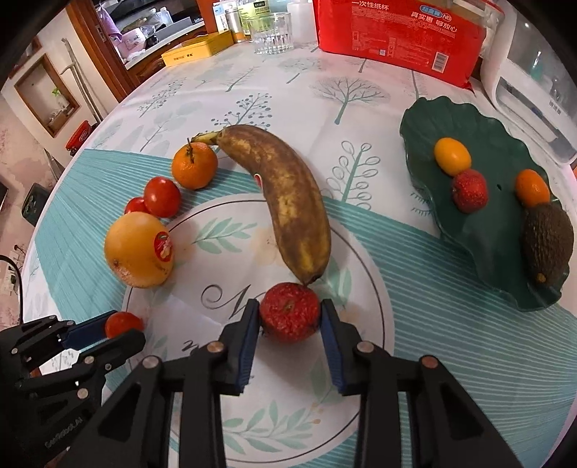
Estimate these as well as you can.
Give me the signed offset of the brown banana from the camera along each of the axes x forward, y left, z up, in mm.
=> (117, 3, 25)
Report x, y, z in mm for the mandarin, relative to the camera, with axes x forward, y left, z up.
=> (151, 73, 60)
